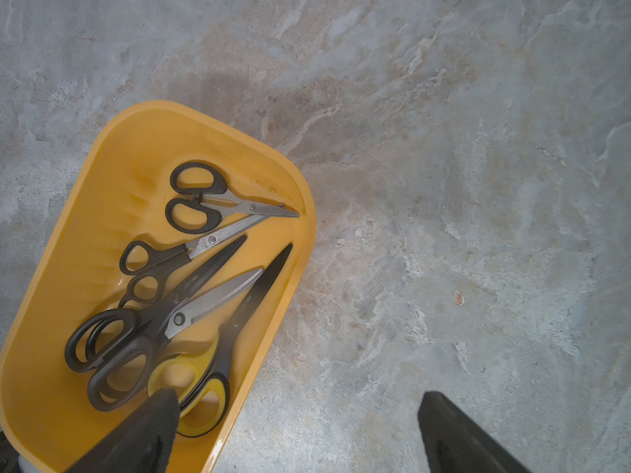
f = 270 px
need to line the fingers up with the yellow-and-black-handled scissors at (210, 365), which way, left or right?
[A] right
[B] left
[B]
